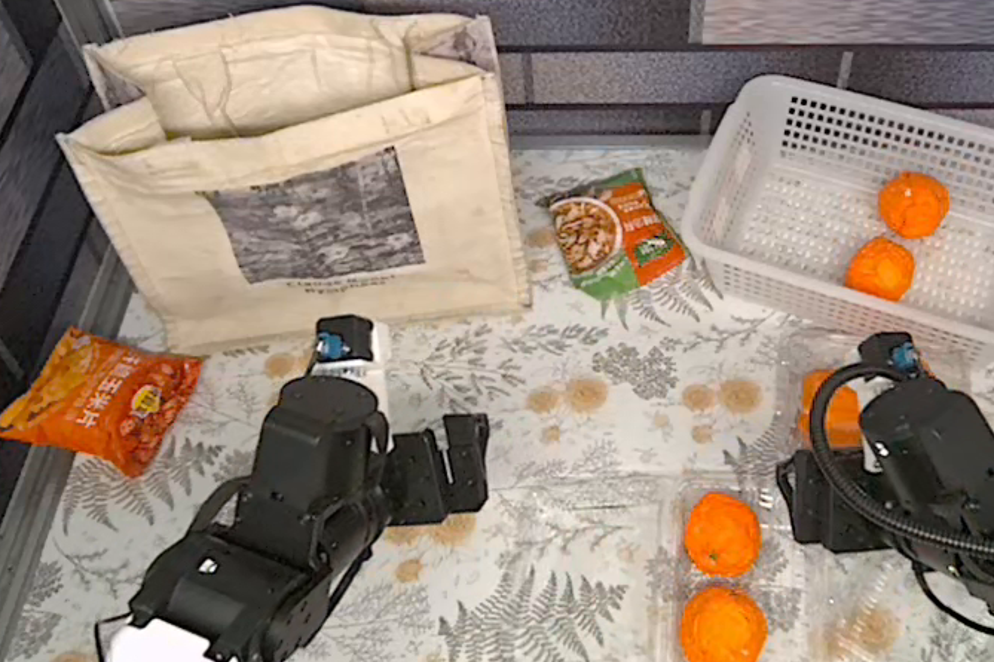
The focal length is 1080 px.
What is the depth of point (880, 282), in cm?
104.9
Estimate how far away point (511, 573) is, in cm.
91.6
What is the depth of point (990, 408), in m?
1.016
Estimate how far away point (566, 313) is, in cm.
109.4
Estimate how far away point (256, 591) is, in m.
0.562
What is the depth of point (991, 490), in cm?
61.7
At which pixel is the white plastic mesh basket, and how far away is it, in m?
(993, 276), 1.115 m
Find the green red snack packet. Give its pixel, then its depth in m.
(624, 253), 1.126 m
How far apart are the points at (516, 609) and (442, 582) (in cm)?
6.9
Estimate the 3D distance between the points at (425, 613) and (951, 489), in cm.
47.8
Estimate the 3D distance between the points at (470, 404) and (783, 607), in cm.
34.1
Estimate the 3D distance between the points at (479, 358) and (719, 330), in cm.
24.1
